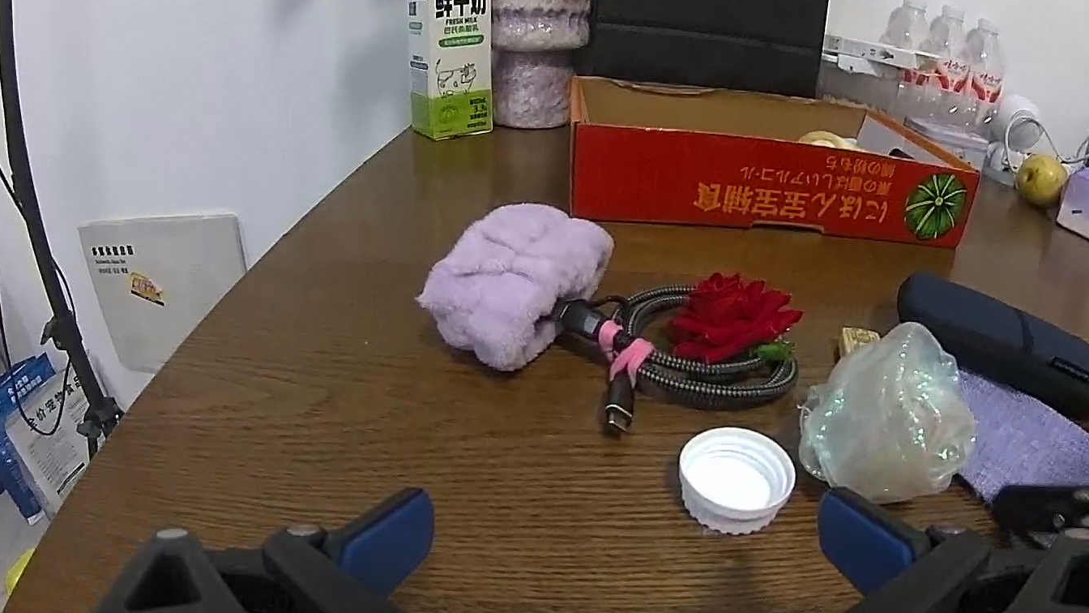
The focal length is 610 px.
If the items were listed from top to bottom as they appear in the image, would the white bottle cap at (736, 478) come after the red fabric rose at (727, 314)?
Yes
Suppose the image were accidentally flipped left-to-right. On which side of centre would the red fabric rose at (727, 314) then be, right or left?
Left
